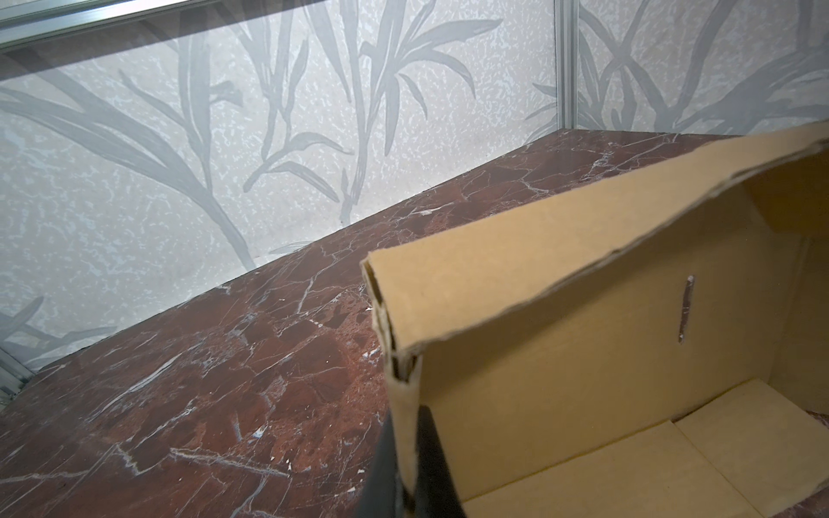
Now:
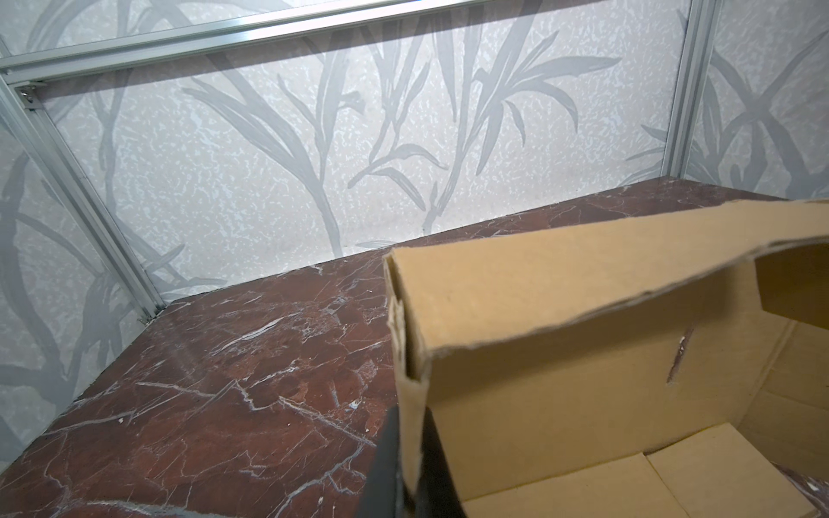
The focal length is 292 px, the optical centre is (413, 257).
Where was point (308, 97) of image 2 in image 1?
[167, 94]
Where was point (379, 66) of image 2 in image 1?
[249, 49]
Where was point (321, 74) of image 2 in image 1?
[178, 65]
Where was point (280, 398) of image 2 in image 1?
[171, 450]
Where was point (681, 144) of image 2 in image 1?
[569, 97]
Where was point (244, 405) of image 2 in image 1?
[125, 473]
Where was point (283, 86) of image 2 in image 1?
[131, 85]
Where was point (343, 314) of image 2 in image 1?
[252, 332]
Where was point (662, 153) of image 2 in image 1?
[556, 108]
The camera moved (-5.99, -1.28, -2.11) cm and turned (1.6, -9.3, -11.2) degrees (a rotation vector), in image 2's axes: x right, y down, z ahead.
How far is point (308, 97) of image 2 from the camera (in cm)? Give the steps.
In image 1: (167, 94)
Lens distortion: small, but non-square pixels can throw off triangulation
Estimated depth ≈ 53.3 cm
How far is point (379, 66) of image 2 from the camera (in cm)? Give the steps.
In image 1: (249, 49)
Lens distortion: small, but non-square pixels can throw off triangulation
Estimated depth ≈ 53.4 cm
